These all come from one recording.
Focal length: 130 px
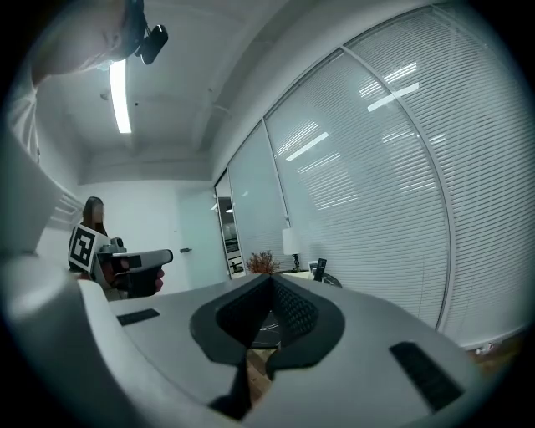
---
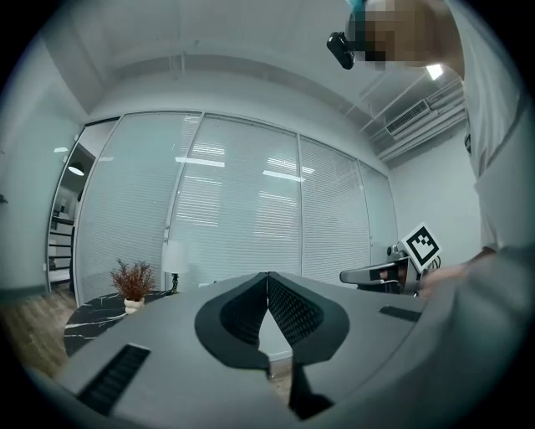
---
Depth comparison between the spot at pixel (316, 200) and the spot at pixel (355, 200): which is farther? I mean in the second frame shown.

Farther: the spot at pixel (355, 200)

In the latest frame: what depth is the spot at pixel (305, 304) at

The spot at pixel (305, 304) sits about 0.2 feet away.

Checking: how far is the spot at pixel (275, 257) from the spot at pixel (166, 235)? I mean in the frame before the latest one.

approx 7.1 feet

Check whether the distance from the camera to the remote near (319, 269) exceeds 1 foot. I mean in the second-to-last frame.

yep

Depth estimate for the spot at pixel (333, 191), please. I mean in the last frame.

The camera is 4.4 feet from the spot at pixel (333, 191).

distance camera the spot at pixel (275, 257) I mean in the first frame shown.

It's 4.3 feet away.

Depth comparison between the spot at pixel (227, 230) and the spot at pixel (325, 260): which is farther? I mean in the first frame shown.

The spot at pixel (227, 230) is further away.

